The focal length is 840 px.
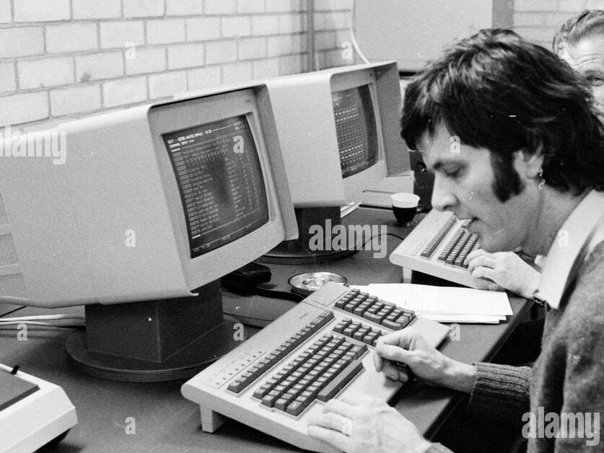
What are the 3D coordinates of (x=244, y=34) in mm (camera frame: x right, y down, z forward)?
(-207, -695, 3096)

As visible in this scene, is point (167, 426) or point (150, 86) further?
point (150, 86)

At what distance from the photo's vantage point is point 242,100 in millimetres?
1714

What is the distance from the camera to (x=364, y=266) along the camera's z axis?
2195mm

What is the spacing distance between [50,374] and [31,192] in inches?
13.2

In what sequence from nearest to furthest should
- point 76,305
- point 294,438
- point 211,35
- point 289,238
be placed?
point 294,438, point 76,305, point 289,238, point 211,35

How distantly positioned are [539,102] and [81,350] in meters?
0.95

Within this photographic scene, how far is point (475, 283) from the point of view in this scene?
200 cm

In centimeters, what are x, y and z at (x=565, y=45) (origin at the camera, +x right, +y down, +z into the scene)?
(72, -50, 229)

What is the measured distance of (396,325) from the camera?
5.32ft

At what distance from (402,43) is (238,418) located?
246 cm

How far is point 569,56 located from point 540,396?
4.67 ft

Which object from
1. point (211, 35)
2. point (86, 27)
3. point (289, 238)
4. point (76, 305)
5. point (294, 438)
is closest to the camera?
point (294, 438)

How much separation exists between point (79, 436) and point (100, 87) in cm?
130

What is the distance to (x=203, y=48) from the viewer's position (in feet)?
9.34

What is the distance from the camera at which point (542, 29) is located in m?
4.06

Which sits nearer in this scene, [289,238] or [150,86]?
[289,238]

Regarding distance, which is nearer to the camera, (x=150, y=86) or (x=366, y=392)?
(x=366, y=392)

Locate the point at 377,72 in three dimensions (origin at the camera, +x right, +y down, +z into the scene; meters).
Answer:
(0.23, -0.46, 2.52)

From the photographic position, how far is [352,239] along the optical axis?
7.83ft

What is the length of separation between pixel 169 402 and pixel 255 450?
0.75 ft

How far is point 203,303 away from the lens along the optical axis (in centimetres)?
164

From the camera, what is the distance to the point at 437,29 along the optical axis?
10.9ft
